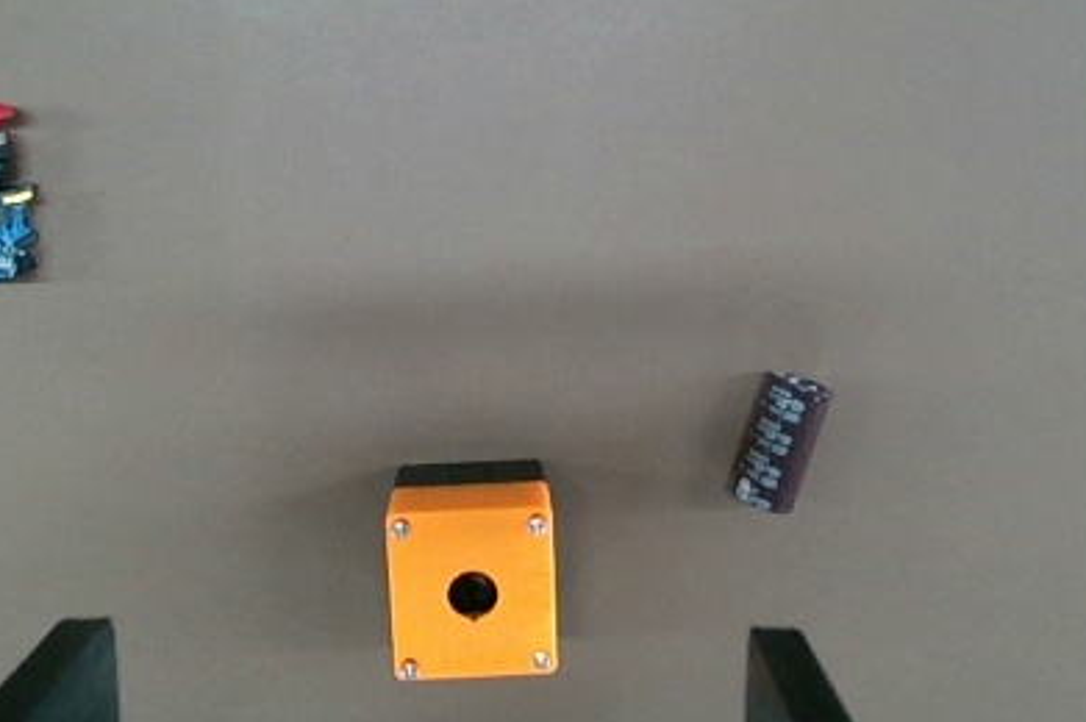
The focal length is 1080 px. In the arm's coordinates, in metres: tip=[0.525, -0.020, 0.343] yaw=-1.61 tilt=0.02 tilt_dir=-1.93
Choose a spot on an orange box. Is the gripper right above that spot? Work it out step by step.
Orange box: at (470, 523)
Where the gripper would land: (467, 299)
Error right in the image ≈ 0.000 m
Error up in the image ≈ -0.089 m
Image right, in the arm's axes = (cos(yaw), sin(yaw)) = (cos(-1.61), sin(-1.61)) = (-0.039, -0.999)
Image up, in the arm's axes = (-sin(yaw), cos(yaw)) = (0.999, -0.039)
Move = error right × image right + error up × image up = 0.000 × (-0.039, -0.999) + (-0.089) × (0.999, -0.039) = (-0.089, 0.003) m
Goal = tip + move = (0.525, -0.020) + (-0.089, 0.003) = (0.436, -0.017) m
Length of the move = √((-0.089)² + 0.003²) = 0.089 m
Lined up (within 0.02 m)? 0.089 ≥ 0.02, so no
